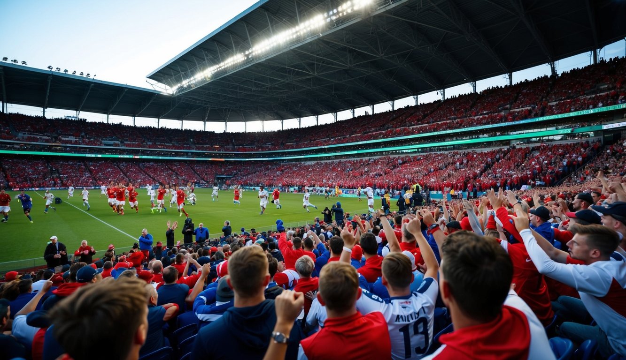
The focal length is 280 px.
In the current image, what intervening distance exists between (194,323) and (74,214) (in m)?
23.1

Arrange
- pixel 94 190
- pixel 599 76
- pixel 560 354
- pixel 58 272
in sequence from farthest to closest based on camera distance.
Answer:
pixel 94 190
pixel 599 76
pixel 58 272
pixel 560 354

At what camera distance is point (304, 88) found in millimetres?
45469

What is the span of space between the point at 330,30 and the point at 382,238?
77.2ft

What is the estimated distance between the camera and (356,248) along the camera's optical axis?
555 centimetres

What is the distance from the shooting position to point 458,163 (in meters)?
36.6

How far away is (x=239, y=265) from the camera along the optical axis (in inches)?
84.0

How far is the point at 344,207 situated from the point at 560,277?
2350cm

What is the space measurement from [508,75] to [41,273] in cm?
5187

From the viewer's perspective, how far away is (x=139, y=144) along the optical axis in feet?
197

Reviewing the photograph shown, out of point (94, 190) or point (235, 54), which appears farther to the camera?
point (94, 190)

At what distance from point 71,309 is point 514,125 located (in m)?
43.7

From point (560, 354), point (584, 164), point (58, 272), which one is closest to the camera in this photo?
point (560, 354)

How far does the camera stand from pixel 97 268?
23.8 feet

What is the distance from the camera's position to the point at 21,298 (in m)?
4.16

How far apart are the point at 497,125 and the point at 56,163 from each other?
71.7 m

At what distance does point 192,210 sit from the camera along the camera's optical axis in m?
24.4

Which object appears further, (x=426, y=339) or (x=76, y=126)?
(x=76, y=126)

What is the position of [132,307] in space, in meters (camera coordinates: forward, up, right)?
(1.43, -0.66, -0.93)

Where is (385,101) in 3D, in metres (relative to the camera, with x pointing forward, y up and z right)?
(56.09, 15.97, 14.78)

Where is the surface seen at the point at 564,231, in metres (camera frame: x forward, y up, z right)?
(4.98, -0.93, 4.54)

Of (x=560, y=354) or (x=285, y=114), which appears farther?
(x=285, y=114)

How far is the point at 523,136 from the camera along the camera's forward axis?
111ft
